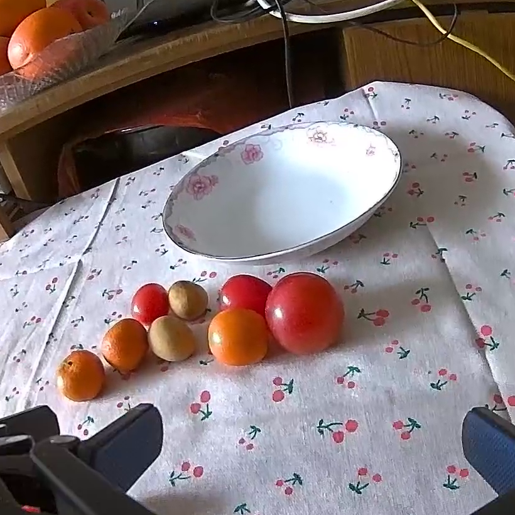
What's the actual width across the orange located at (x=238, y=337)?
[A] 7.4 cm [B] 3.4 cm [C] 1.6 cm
B
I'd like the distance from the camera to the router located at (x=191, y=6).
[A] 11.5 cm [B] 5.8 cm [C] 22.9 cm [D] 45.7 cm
D
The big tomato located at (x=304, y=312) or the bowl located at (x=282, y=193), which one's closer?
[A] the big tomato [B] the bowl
A
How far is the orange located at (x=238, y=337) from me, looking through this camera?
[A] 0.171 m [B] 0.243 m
B
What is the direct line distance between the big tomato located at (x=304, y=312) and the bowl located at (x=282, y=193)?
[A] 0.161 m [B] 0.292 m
A
